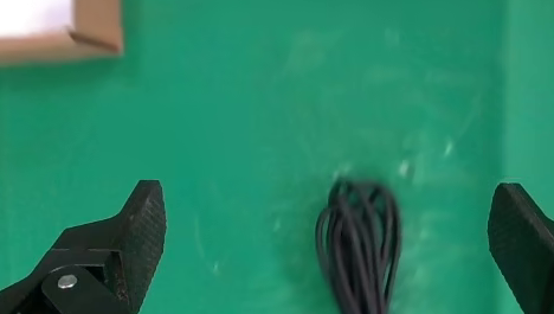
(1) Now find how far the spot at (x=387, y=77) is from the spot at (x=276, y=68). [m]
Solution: 0.065 meters.
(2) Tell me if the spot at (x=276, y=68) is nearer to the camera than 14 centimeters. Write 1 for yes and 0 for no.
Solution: 0
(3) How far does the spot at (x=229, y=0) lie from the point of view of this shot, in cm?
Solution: 30.9 centimeters.
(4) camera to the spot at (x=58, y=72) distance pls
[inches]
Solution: 13.4 inches.
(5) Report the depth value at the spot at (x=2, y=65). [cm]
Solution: 34.9 centimeters.
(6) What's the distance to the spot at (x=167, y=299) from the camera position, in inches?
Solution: 12.8 inches.
